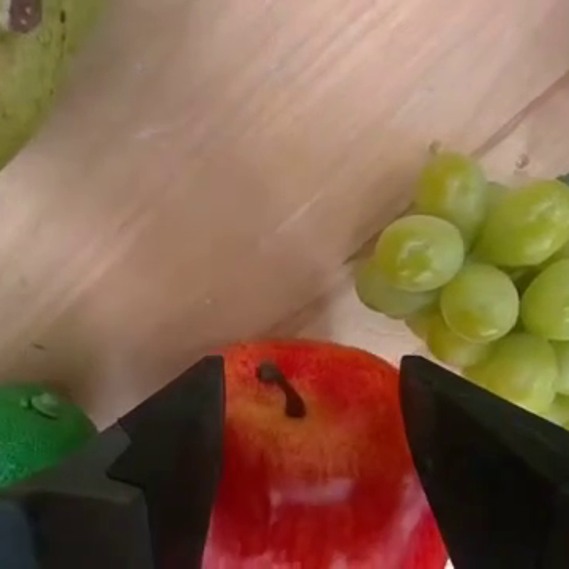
What distance is the red apple at (321,506) from the robot's fingertips, in millimeters? Number only.

27

